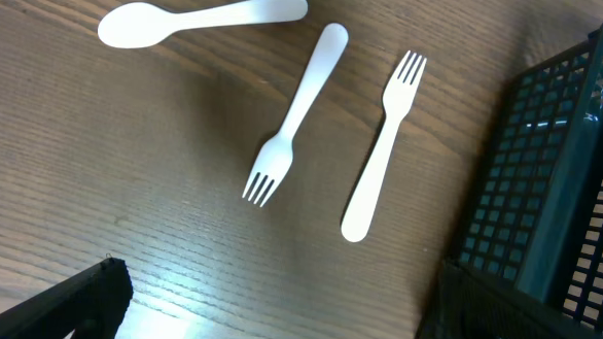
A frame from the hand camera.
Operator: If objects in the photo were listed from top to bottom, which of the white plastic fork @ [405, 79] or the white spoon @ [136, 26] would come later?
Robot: The white plastic fork.
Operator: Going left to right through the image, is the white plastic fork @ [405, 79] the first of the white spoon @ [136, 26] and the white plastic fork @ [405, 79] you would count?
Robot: No.
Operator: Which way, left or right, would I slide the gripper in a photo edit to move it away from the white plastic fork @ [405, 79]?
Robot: Left.
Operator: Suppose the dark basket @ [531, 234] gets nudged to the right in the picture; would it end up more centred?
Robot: No.
